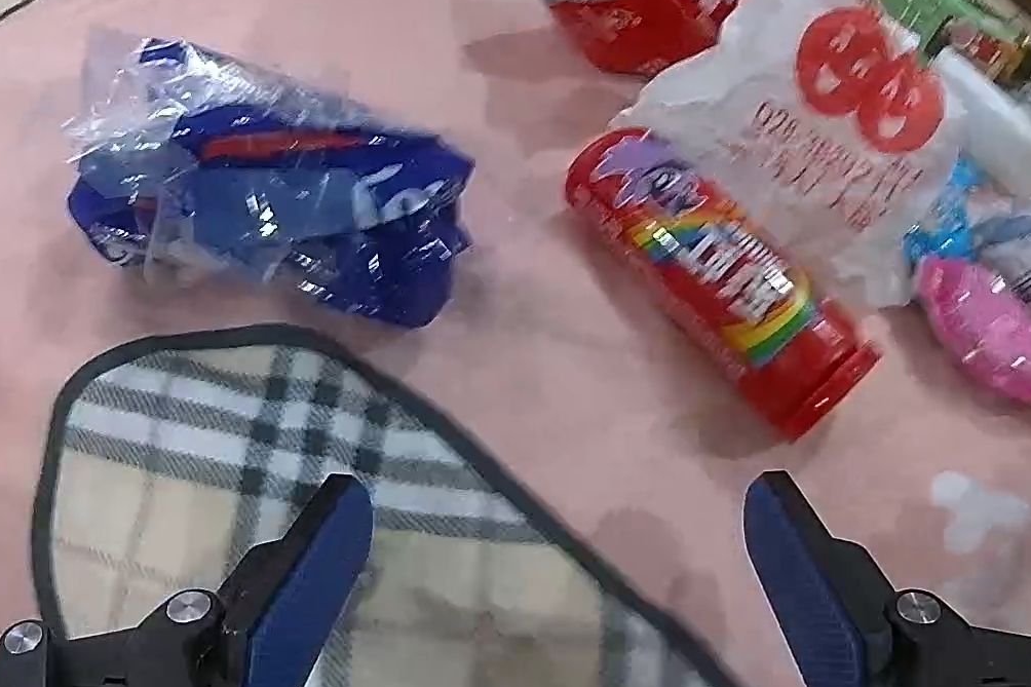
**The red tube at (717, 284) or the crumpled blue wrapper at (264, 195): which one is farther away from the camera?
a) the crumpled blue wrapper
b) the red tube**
b)

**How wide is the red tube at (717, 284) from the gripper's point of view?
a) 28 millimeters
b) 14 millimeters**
a)

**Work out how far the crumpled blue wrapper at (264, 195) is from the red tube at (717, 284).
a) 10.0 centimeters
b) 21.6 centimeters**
a)

